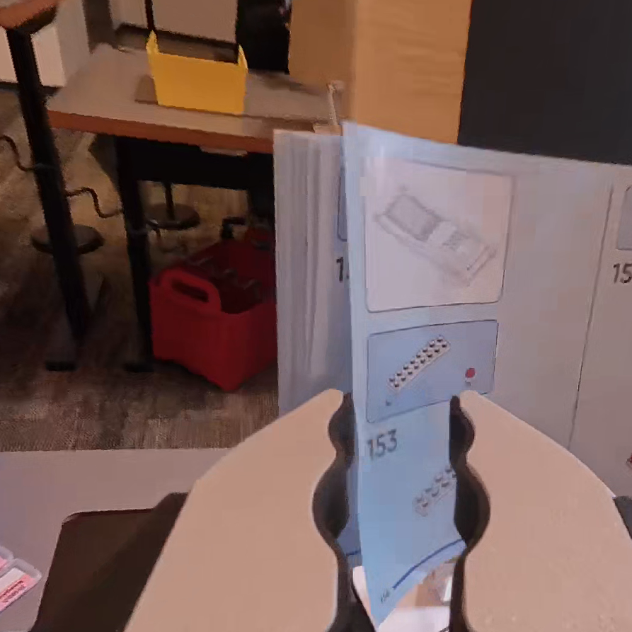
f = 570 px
**Estimate the true distance between point 427,438 and point 281,507. Give it in millimeters.**
88 millimeters

**Which lies at the greater depth: point 156,349 or point 197,126?**
point 156,349

**Checking: how far is point 554,468 from my camera right now? Give it in millimeters.**
92 millimeters

**distance from point 156,349 to point 197,126? Give it in millimeters.**
667 millimeters

**If I'm looking through this camera, how far away is point 405,359? Give it in millimeters.**
158 millimeters

